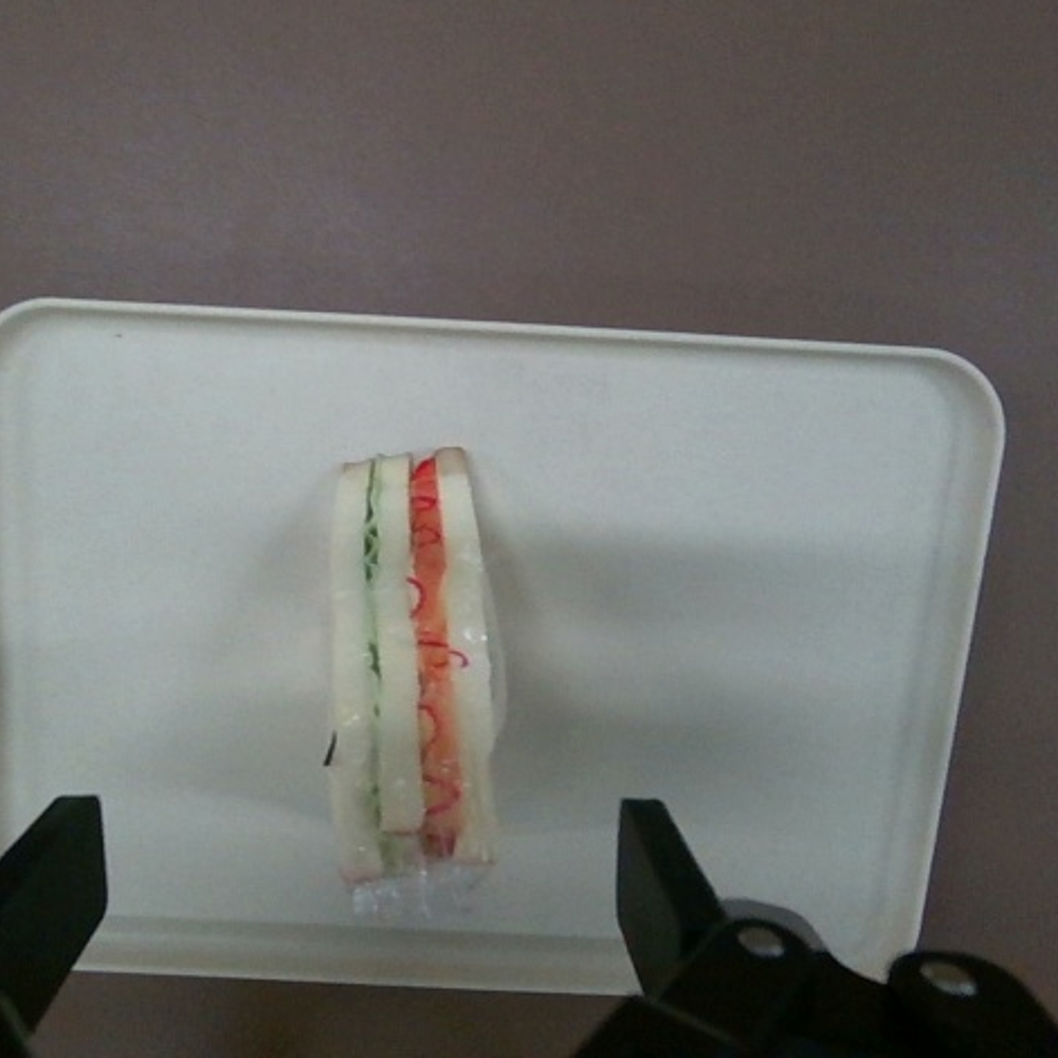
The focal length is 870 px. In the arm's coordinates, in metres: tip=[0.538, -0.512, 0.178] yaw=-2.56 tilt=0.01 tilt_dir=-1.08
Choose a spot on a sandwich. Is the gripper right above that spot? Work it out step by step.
Sandwich: pixel (416, 666)
Going straight down, the gripper lands at: (392, 641)
Error right in the picture ≈ 0.008 m
Error up in the picture ≈ -0.008 m
Picture right, in the arm's axes = (cos(yaw), sin(yaw)) = (cos(-2.56), sin(-2.56)) = (-0.836, -0.549)
Picture up, in the arm's axes = (-sin(yaw), cos(yaw)) = (0.549, -0.836)
Move = error right * picture right + error up * picture up = 0.008 * (-0.836, -0.549) + (-0.008) * (0.549, -0.836) = (-0.011, 0.002) m
New position = tip + move = (0.538, -0.512) + (-0.011, 0.002) = (0.527, -0.510) m
Length of the move = sqrt((-0.011)^2 + 0.002^2) = 0.011 m
Lined up (within 0.02 m)? 0.011 < 0.02, so yes
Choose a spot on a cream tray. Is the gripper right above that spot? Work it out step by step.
Cream tray: pixel (138, 562)
Going straight down, the gripper lands at: (392, 641)
Error right in the picture ≈ -0.099 m
Error up in the picture ≈ 0.015 m
Picture right, in the arm's axes = (cos(yaw), sin(yaw)) = (cos(-2.56), sin(-2.56)) = (-0.836, -0.549)
Picture up, in the arm's axes = (-sin(yaw), cos(yaw)) = (0.549, -0.836)
Move = error right * picture right + error up * picture up = -0.099 * (-0.836, -0.549) + 0.015 * (0.549, -0.836) = (0.091, 0.042) m
New position = tip + move = (0.538, -0.512) + (0.091, 0.042) = (0.629, -0.470) m
Length of the move = sqrt(0.091^2 + 0.042^2) = 0.100 m
Lined up (within 0.02 m)? 0.100 >= 0.02, so no
